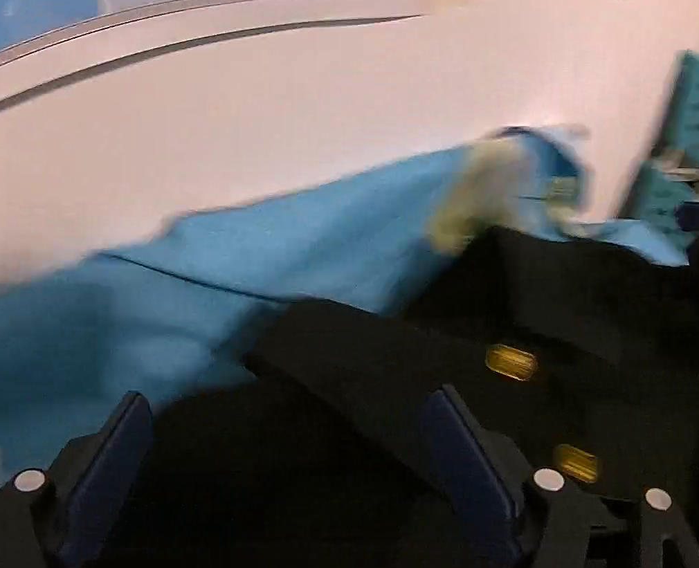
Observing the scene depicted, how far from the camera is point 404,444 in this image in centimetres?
13.6

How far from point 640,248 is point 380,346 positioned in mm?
262

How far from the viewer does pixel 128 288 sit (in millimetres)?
177

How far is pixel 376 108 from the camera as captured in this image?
21.7 cm

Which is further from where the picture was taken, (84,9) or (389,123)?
(389,123)

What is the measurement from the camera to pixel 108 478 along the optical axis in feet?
0.243

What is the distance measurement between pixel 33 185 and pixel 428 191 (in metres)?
0.216

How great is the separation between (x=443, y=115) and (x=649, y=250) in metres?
0.206

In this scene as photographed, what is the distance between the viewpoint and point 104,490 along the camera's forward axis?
0.071m

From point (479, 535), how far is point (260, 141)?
0.181 m

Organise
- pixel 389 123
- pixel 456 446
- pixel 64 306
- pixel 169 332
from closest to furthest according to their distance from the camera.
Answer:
pixel 456 446, pixel 64 306, pixel 169 332, pixel 389 123

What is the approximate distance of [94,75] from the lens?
122 mm

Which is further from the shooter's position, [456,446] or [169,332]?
[169,332]

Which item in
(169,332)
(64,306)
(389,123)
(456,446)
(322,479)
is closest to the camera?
(456,446)

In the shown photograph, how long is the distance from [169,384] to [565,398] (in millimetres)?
181

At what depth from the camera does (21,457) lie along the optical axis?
5.75 inches

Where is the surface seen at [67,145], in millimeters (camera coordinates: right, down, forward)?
(-109, -55, 134)

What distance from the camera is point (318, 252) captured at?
22.5cm

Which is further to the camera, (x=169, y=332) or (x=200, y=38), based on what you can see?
(x=169, y=332)

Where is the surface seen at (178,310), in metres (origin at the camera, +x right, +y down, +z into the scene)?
(-0.081, 0.013, 0.192)

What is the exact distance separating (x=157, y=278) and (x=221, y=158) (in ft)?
0.209

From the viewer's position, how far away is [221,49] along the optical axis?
0.147 metres

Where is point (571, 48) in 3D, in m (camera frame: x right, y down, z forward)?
(0.192, -0.191, 0.278)
